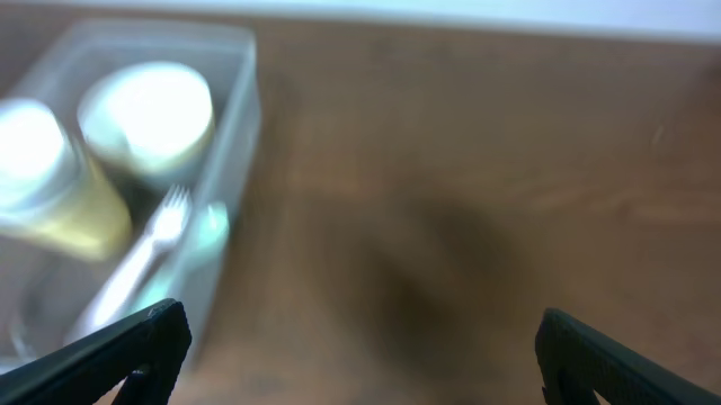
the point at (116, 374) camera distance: 7.1 centimeters
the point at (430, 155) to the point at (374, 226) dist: 10.9 centimeters
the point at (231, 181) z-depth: 36.0 centimeters
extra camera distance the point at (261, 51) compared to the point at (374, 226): 14.9 centimeters
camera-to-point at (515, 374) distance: 27.9 centimeters
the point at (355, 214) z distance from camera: 35.6 centimeters
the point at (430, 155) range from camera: 39.8 centimeters
